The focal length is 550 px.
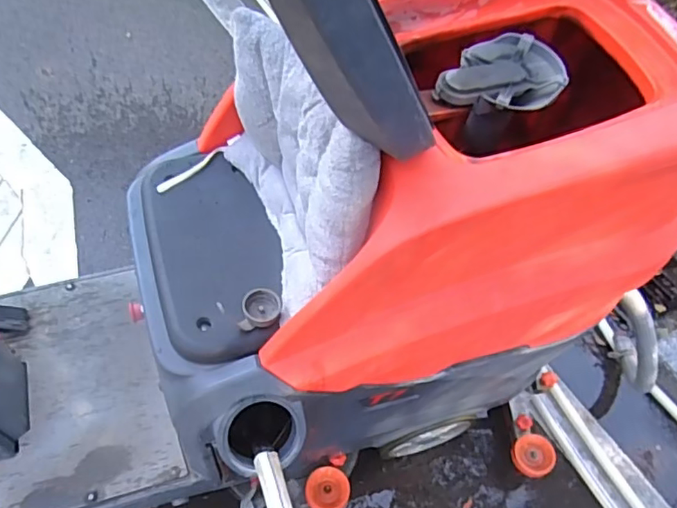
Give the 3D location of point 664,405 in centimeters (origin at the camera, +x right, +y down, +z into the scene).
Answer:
(91.1, 42.4, 159.6)

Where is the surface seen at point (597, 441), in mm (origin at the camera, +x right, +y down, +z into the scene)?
(684, 497, 1494)

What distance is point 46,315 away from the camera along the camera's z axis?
1211mm

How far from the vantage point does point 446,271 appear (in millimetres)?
739

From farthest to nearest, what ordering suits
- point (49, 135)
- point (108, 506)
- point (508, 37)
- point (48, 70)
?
1. point (48, 70)
2. point (49, 135)
3. point (108, 506)
4. point (508, 37)

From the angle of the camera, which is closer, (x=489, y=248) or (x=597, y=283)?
(x=489, y=248)

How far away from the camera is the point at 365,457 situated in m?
1.422

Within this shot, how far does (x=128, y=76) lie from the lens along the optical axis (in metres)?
2.181

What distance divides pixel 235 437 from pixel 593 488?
0.987 m

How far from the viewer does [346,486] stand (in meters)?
1.221

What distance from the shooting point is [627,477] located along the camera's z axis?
4.779 feet

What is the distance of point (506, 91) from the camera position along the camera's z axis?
0.786 meters

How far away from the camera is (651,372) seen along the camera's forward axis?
133.4 cm

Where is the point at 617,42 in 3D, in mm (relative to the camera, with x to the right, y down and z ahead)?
(406, -308, 841)

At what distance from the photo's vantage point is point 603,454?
147.5cm

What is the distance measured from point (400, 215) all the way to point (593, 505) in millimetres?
1145

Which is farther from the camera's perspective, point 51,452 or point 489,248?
point 51,452

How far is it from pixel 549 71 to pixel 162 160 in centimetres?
65.3

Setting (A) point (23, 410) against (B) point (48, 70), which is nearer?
(A) point (23, 410)

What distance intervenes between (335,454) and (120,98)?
1.593 metres

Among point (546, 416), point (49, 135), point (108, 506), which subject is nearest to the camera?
point (108, 506)

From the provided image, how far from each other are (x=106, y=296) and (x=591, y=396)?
4.399ft

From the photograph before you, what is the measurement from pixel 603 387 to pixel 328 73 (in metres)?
1.478
